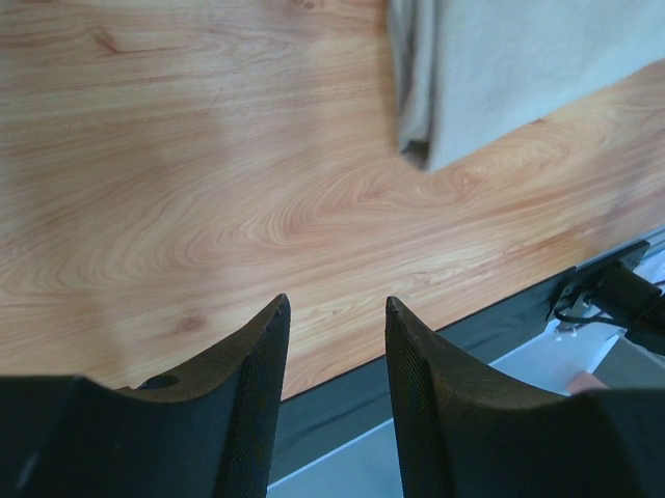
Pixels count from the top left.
Does the cloth at 485,66 appear on the left or right relative to the tool tip? -> right
Give the along-axis distance from the fingertip plane to the cloth at 485,66. [centimeters] Number only. -> 10.9
